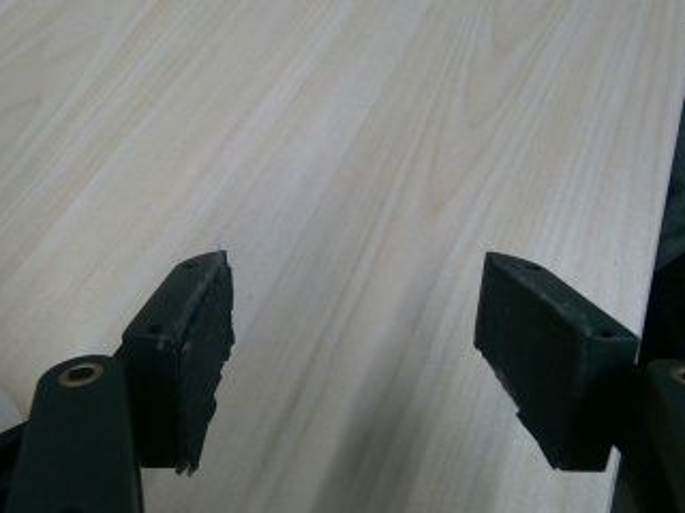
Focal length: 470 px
Judge whether pixel (x=431, y=80) lies more than 0.14 m away from the camera. Return a boolean.
true
Judge whether pixel (x=516, y=437) lies more than 0.31 m away from the camera. Return a boolean.
false
Judge whether pixel (x=392, y=268) lies more than 0.07 m away from the camera. Return a boolean.
true
Judge whether pixel (x=551, y=41) lies more than 0.082 m away from the camera. Return a boolean.
true
Judge whether pixel (x=54, y=372) lies more than 0.1 m away from the camera. Return a boolean.
false
Judge whether pixel (x=58, y=268) lies more than 0.2 m away from the camera. Return a boolean.
false
Could you estimate how far pixel (x=28, y=112) is from the camera? Report lengths in metres.
0.183 m
